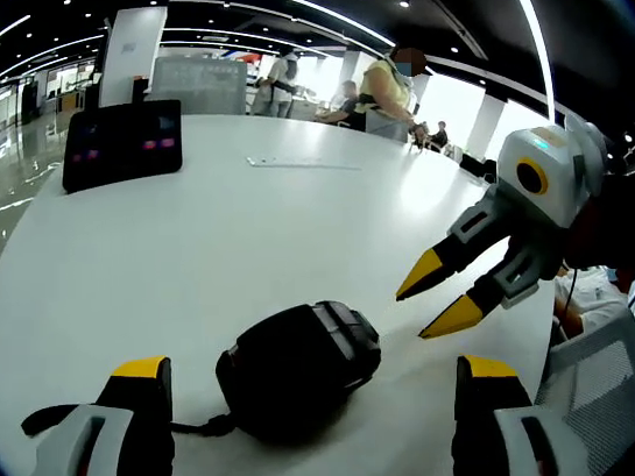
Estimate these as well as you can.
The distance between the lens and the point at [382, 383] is 17 centimetres.
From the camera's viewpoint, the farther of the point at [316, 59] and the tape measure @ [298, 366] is the point at [316, 59].
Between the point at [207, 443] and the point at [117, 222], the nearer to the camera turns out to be the point at [207, 443].
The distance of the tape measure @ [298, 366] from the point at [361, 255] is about 24 centimetres.
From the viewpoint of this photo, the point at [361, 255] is 31 centimetres away.
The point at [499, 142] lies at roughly 360 centimetres from the camera.
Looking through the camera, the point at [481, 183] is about 132 centimetres away.
